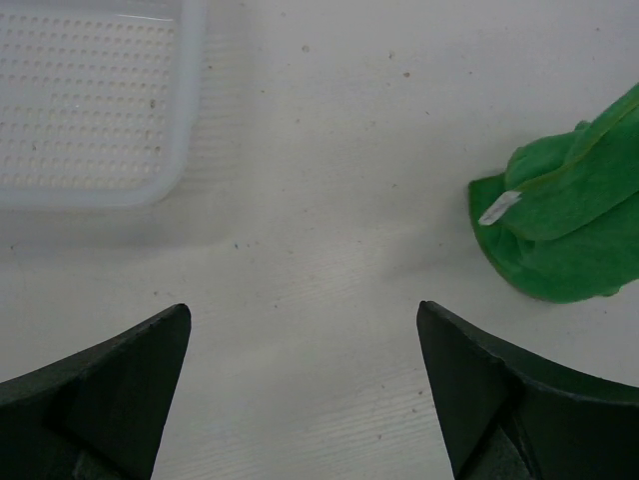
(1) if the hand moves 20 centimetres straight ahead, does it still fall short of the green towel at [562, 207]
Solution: no
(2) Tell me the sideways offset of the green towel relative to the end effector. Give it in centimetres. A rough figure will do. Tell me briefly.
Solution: Approximately 16 centimetres to the right.
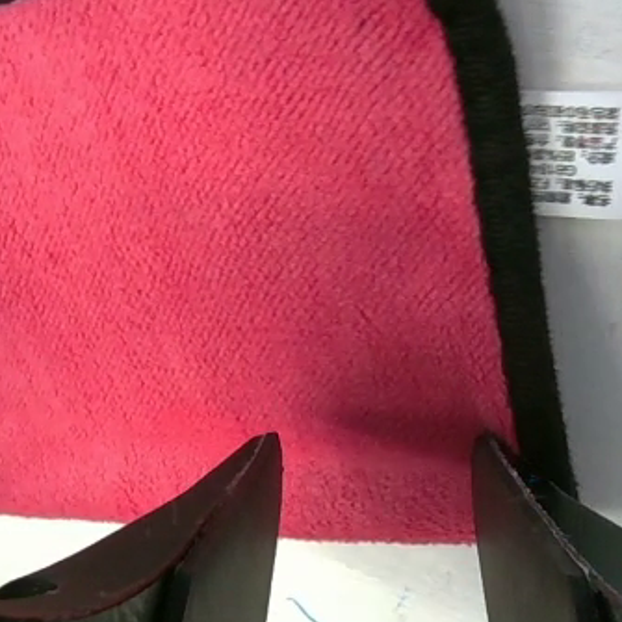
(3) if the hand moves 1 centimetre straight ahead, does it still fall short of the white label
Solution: yes
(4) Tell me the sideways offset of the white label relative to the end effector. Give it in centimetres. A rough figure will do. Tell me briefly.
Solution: Approximately 4 centimetres to the right.
